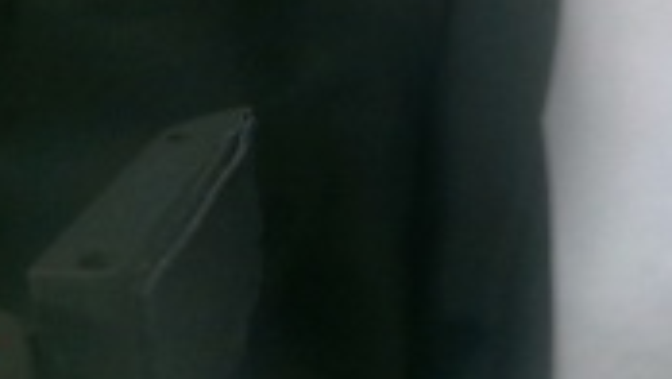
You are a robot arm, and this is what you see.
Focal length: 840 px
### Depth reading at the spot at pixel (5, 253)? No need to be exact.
The image puts the spot at pixel (5, 253) at a depth of 154 millimetres.

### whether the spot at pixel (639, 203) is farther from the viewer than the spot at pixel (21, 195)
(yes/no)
no

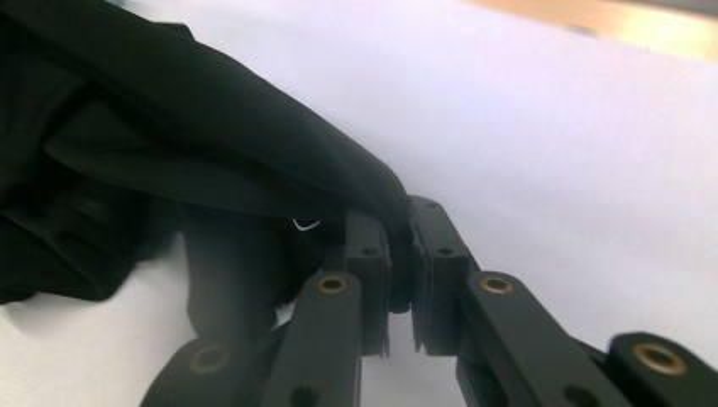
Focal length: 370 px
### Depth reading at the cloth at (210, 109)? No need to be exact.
The image puts the cloth at (210, 109) at a depth of 104 millimetres.

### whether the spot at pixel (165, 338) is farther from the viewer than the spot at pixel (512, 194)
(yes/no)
no

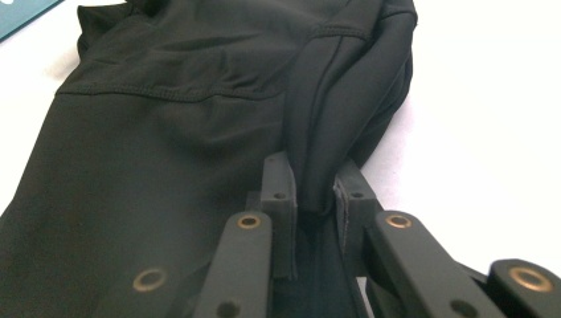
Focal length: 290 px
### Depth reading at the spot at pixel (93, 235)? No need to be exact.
The image puts the spot at pixel (93, 235) at a depth of 140 millimetres.

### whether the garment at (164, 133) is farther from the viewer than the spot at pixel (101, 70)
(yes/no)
no

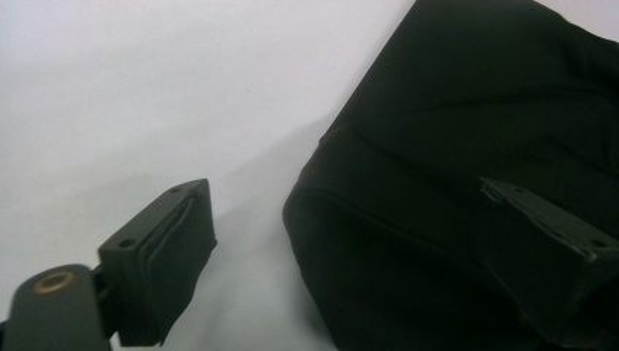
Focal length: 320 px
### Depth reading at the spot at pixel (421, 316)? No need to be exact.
The image puts the spot at pixel (421, 316) at a depth of 116 millimetres.

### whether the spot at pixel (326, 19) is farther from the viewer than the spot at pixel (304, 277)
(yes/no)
yes

